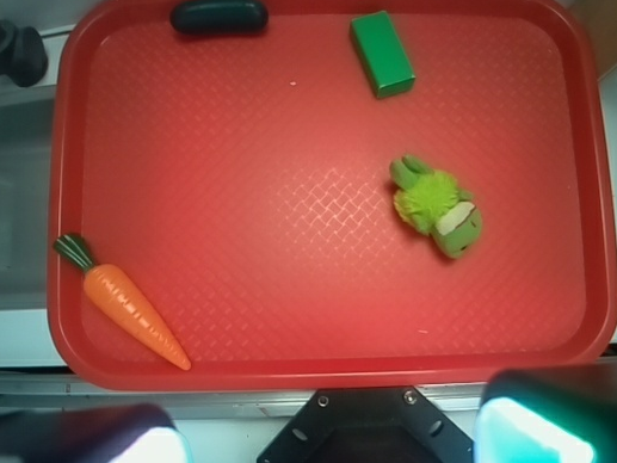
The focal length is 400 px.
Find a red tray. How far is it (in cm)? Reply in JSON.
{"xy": [334, 369], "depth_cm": 27.0}
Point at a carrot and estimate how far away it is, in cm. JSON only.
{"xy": [128, 307], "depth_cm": 25.6}
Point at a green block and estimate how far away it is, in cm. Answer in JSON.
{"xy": [381, 54], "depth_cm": 28.0}
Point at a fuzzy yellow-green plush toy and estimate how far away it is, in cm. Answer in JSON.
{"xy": [437, 209], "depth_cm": 25.4}
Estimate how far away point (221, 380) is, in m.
0.266
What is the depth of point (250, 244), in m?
0.282
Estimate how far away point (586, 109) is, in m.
0.288
